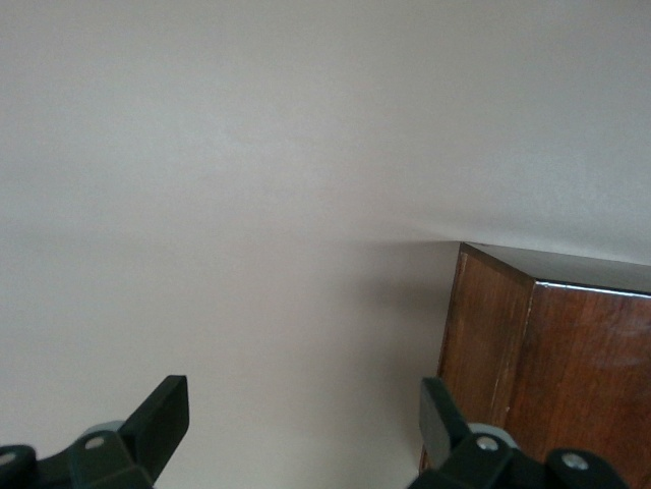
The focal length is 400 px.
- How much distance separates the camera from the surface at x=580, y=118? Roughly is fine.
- Depth: 490 millimeters.
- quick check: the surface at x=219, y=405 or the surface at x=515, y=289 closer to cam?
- I'd say the surface at x=515, y=289.
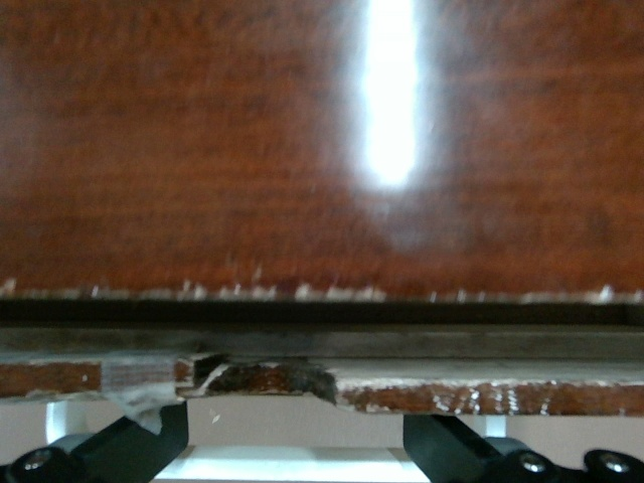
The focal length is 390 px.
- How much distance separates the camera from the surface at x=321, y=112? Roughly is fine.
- Depth: 95 millimeters.
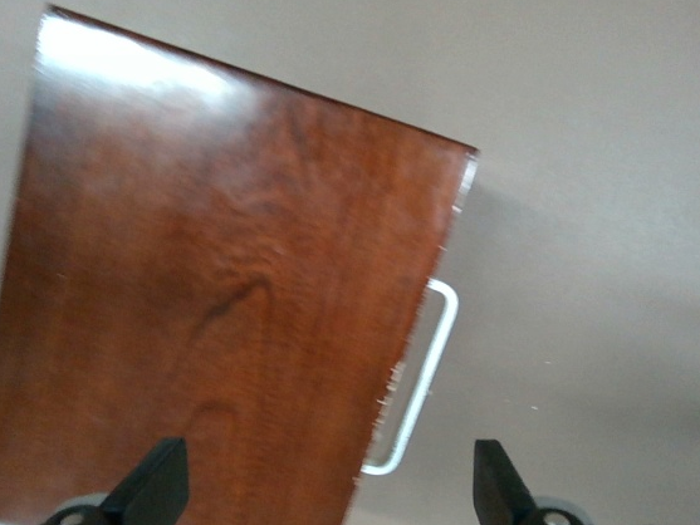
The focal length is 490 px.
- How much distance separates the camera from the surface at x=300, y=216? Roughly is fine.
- Depth: 295 millimeters.
